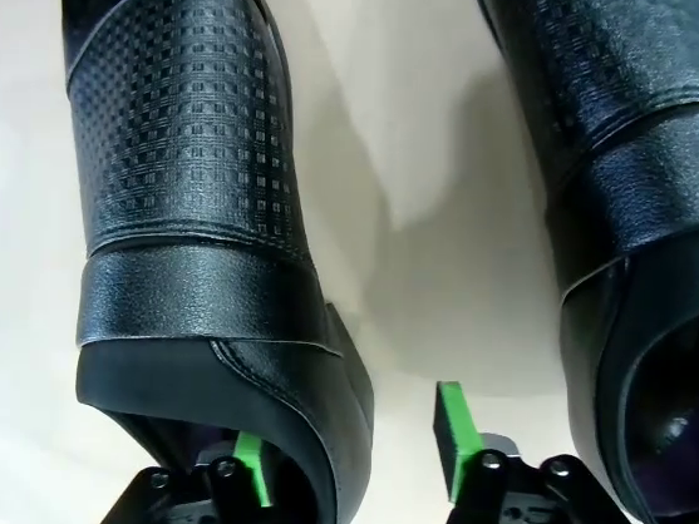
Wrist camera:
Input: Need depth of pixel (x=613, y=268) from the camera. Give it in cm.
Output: The camera's distance to pixel (x=613, y=268) comes out to 8 cm.
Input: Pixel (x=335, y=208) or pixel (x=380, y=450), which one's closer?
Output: From the camera's viewpoint, the closer of pixel (x=380, y=450) and pixel (x=335, y=208) is pixel (x=335, y=208).
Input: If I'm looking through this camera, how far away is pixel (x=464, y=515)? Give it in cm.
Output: In camera coordinates, pixel (x=464, y=515) has a depth of 8 cm.
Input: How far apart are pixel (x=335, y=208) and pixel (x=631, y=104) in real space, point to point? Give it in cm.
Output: The distance separating pixel (x=335, y=208) and pixel (x=631, y=104) is roughly 12 cm.
